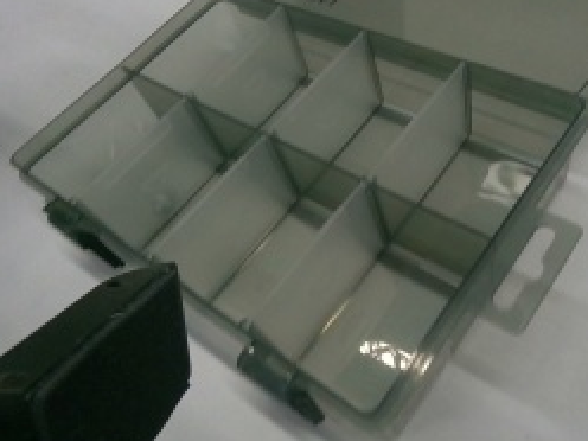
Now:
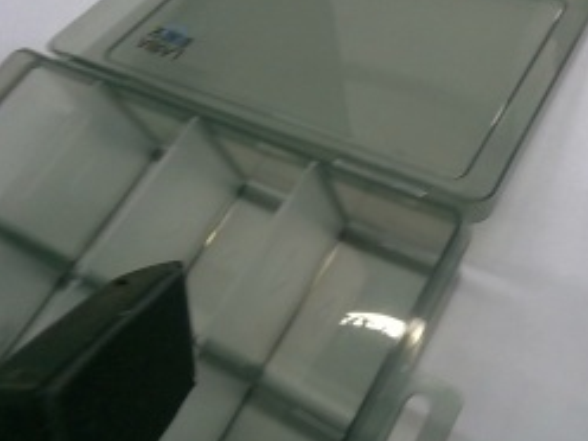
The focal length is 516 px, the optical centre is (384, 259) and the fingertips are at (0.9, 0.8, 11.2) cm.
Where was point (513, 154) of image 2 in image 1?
out of view
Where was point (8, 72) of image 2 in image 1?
[203, 0]
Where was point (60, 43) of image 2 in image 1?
out of view
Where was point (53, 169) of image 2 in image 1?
[238, 68]
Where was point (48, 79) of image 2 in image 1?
[228, 12]
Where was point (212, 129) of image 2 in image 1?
[372, 46]
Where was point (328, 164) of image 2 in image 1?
[473, 65]
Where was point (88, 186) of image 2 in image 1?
[255, 92]
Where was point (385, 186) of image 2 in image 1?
[522, 81]
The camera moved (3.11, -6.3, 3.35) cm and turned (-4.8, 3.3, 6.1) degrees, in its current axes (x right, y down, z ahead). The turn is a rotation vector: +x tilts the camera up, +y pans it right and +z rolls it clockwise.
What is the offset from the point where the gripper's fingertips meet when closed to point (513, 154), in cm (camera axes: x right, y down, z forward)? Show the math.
In image 1: out of view, so can't triangulate
Depth by eye ≈ 18.7 cm
Right of the camera = (x - centre x) * depth / focal length = (513 - 384) * 18.7 / 516 = 4.7 cm
Down from the camera = (y - centre y) * depth / focal length = (154 - 259) * 18.7 / 516 = -3.8 cm
From the fingertips = (right, down, depth) - fingertips = (4.7, -3.8, 18.7) - (0.9, 0.8, 11.2) = (3.8, -4.6, 7.5) cm
Between the fingers? no
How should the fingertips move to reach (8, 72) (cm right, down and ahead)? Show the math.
In image 1: (203, 0)
Lens distortion: small
Without the rotation = (203, 0) rotated by (4.8, -3.3, -6.1) degrees = (128, -40)
Parallax in x = 128 - 8 = 120 px
Pixels from centre = 128 - 384 = -256 px
Depth = (focal length * move right - pixels from centre * move ahead) / parallax = (516 * 3.11 - (-256) * 3.35) / 120 = (1604.76 - (-857.6)) / 120 = 2462.36 / 120 = 20.5 cm
Right of the camera ≈ -15.1 cm
Down from the camera ≈ -7.5 cm
From the fingertips = (right, down, depth) - fingertips = (-15.1, -7.5, 20.5) - (0.9, 0.8, 11.2) = (-16.0, -8.3, 9.3) cm
Between the fingers? no
